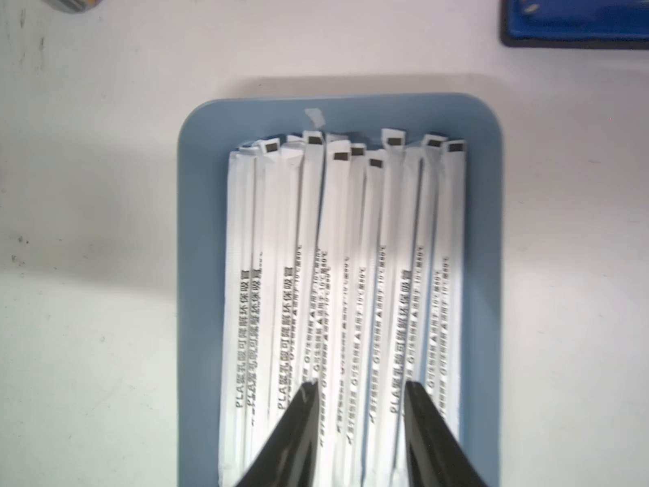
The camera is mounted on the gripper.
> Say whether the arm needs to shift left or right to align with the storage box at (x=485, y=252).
Right
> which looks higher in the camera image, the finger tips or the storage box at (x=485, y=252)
The storage box at (x=485, y=252)
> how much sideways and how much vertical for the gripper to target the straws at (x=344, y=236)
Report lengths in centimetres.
Left: 0.8 cm, then up: 0.9 cm
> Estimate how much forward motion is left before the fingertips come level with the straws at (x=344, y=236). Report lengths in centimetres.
10.3 cm
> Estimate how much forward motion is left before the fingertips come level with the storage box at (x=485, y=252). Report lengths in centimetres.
7.9 cm
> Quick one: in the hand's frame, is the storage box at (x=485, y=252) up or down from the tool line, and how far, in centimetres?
Up: 1.2 cm
